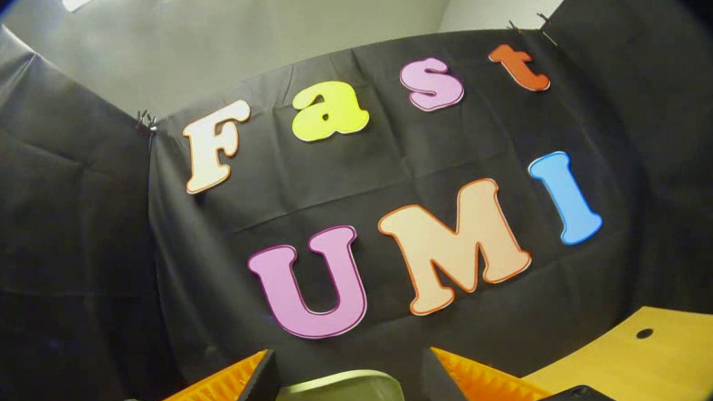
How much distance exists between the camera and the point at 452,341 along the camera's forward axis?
56.0 centimetres

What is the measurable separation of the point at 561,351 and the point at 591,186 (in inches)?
20.53

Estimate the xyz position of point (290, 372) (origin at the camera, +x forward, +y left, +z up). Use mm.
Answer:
(563, 157, -470)

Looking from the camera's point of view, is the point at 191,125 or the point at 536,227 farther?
the point at 191,125

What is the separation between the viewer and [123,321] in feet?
1.460

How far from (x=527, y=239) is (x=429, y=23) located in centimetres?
202.4

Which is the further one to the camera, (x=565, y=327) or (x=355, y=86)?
(x=355, y=86)

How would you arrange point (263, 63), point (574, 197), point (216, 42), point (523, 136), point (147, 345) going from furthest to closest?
point (263, 63) > point (216, 42) > point (523, 136) > point (574, 197) > point (147, 345)

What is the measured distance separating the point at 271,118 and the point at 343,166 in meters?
0.292

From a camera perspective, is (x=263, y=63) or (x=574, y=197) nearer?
(x=574, y=197)

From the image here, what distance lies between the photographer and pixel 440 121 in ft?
2.499

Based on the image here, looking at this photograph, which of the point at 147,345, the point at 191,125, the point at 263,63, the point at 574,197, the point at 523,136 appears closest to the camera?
the point at 147,345

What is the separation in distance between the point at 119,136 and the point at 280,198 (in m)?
0.597

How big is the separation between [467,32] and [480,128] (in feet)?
1.684

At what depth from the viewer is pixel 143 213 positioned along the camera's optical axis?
68.9 centimetres

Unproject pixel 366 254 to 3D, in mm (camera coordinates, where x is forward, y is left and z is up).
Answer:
(631, -24, -138)

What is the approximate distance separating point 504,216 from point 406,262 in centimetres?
27.9

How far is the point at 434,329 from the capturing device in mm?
572

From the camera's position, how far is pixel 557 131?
68.2cm

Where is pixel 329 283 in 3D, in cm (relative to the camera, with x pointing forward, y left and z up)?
(61.8, 6.0, -21.3)

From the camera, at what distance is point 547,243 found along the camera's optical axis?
60.4 centimetres

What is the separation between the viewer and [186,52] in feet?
4.801

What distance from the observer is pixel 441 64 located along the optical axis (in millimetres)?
841
